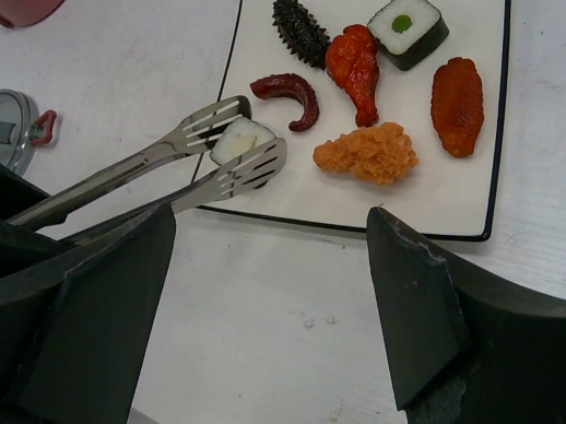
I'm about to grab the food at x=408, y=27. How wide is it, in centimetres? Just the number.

4.2

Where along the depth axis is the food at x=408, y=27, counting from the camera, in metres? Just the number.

0.290

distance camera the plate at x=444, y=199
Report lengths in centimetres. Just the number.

26.1

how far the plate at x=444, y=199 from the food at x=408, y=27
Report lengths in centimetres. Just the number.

11.9

